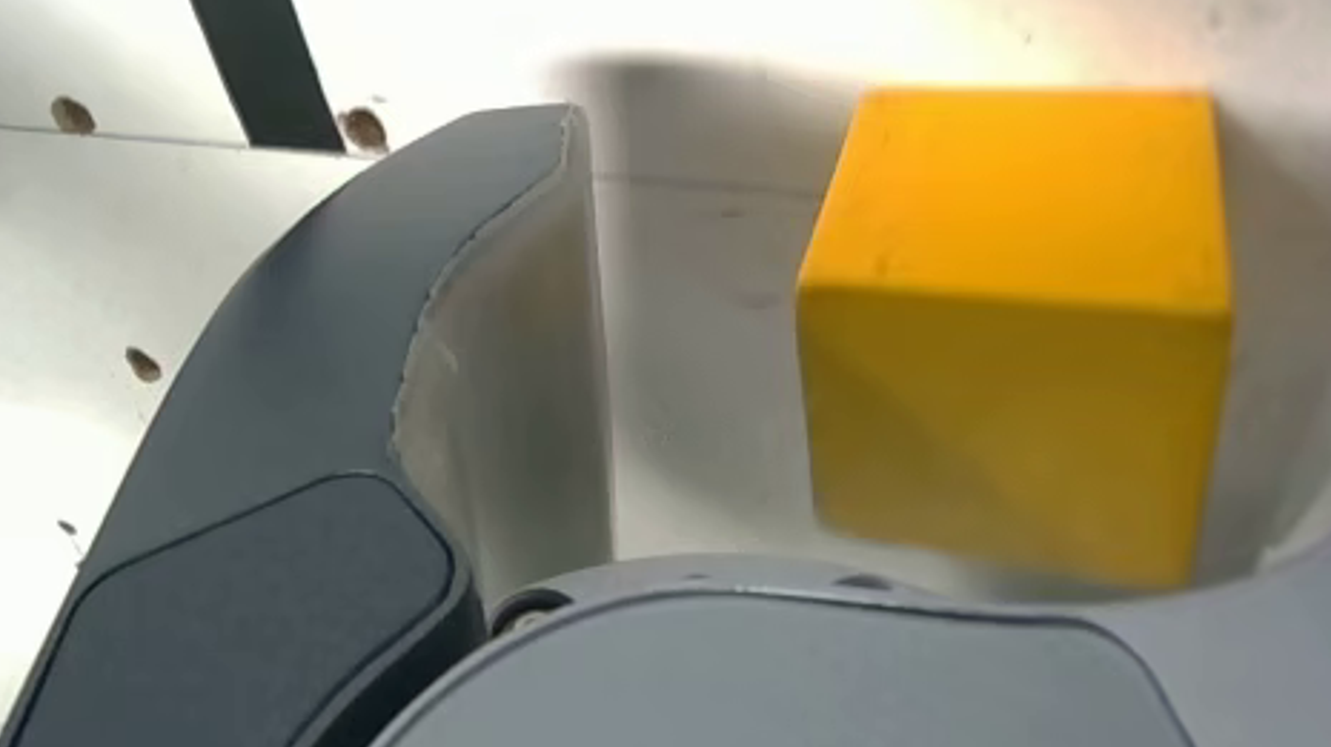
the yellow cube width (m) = 0.039
